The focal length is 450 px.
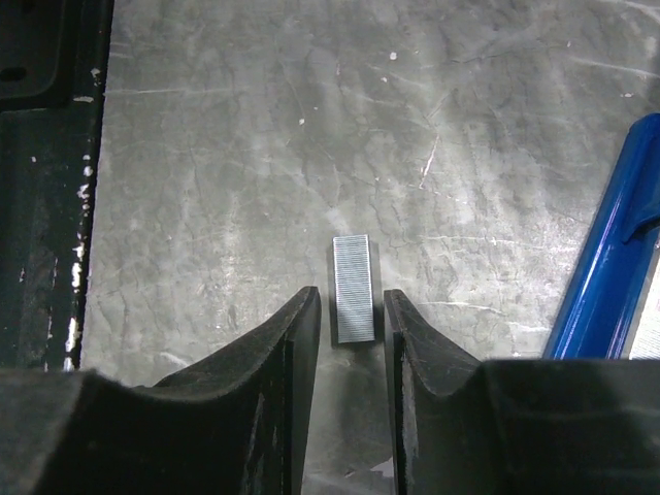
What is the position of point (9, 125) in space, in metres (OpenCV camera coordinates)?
(-0.128, -0.049, 0.189)

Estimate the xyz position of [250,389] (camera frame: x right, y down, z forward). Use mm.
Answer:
(-12, 22, 71)

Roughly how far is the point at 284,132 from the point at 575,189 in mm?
110

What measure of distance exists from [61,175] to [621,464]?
0.661ft

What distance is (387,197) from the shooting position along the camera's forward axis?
0.162 m

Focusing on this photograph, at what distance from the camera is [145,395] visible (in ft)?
0.141

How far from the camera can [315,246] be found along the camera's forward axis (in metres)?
0.162

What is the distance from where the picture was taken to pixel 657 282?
0.384 feet

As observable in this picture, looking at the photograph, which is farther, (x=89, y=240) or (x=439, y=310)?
(x=89, y=240)

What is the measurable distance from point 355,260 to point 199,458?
0.102m

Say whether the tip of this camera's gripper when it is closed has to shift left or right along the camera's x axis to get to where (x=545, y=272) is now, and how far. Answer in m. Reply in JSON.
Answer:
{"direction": "right", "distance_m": 0.067}

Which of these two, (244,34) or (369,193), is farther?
(244,34)

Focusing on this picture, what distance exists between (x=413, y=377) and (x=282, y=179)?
4.35 inches

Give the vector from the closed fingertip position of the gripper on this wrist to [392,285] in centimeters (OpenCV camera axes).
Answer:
(1.5, -0.5, 0.5)

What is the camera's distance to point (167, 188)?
0.175 meters

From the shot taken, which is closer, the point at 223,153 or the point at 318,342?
the point at 318,342

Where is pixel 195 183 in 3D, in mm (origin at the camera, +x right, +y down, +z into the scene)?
(-50, -24, 174)

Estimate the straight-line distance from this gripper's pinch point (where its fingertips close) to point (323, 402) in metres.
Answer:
0.035

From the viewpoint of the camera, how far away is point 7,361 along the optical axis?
0.551 ft

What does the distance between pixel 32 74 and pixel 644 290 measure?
0.745 feet

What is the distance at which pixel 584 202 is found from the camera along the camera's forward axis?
0.494ft

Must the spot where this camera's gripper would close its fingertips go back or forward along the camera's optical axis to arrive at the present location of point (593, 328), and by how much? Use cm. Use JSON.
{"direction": "back", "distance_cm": 1.8}

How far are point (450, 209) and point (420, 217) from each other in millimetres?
11

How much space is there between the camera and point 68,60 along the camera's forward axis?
188 millimetres

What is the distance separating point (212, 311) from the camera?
162 millimetres
